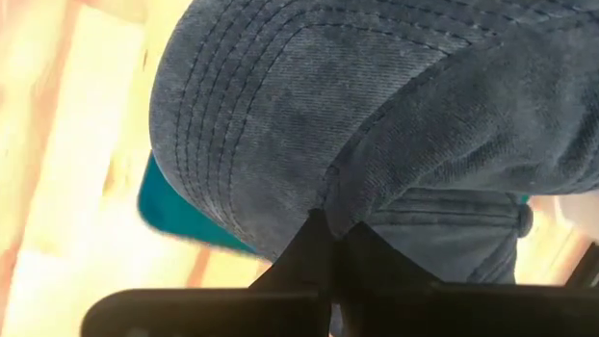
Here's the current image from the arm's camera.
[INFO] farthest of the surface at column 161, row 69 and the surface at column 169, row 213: surface at column 169, row 213
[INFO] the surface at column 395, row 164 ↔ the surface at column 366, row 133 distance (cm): 1.3
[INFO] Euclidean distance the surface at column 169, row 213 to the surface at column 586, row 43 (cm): 20.5
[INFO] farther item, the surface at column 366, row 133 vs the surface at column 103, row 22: surface at column 103, row 22
